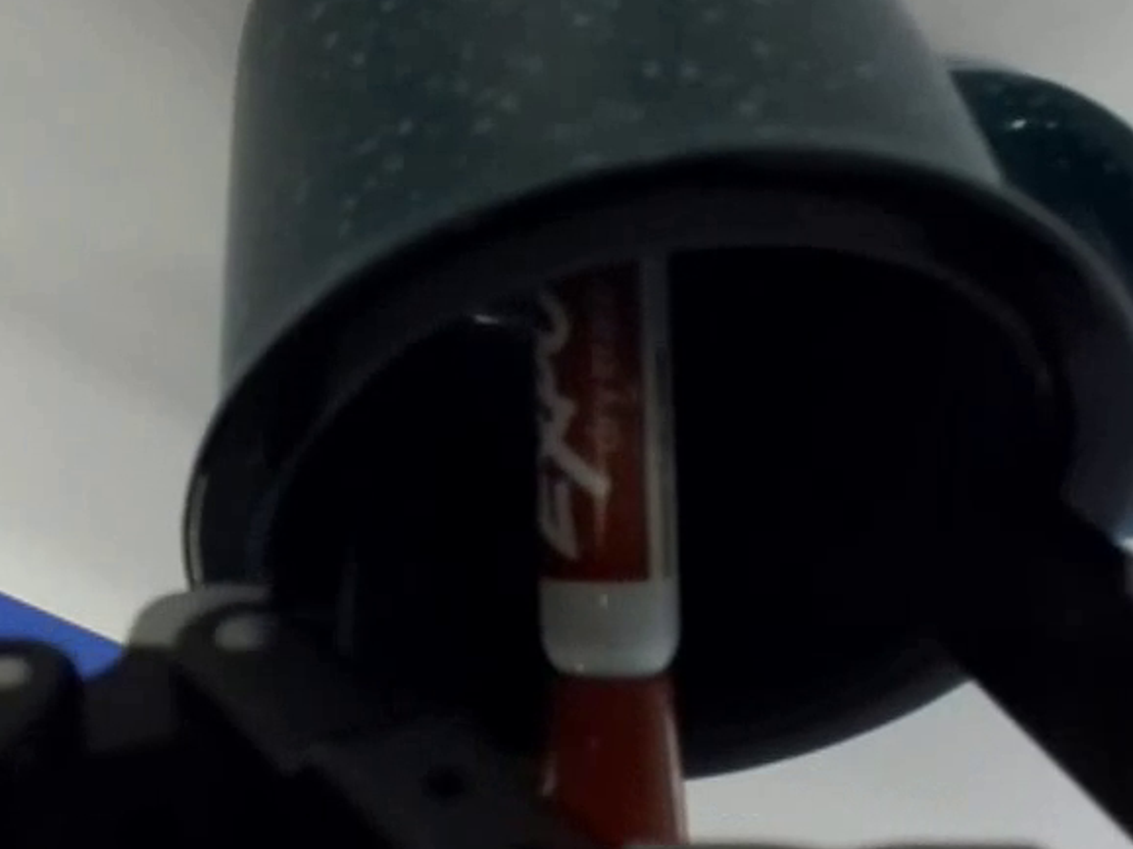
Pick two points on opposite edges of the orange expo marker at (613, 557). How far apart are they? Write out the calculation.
Real size: about 1.4 cm
Edge pixels: (543, 560), (674, 556)
Size in pixels = sqrt((674 - 543)^2 + (560 - 556)^2) = 131 px
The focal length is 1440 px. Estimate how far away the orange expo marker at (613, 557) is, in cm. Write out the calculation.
Distance from the camera = focal length * real size / size in pixels = 1440 * 1.4 / 131 = 15.4 cm
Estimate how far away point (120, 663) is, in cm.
12.5
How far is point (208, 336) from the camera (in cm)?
25.3
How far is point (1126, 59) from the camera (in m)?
0.219
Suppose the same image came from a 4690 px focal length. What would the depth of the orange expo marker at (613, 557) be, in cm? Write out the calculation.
Distance from the camera = focal length * real size / size in pixels = 4690 * 1.4 / 131 = 50.1 cm
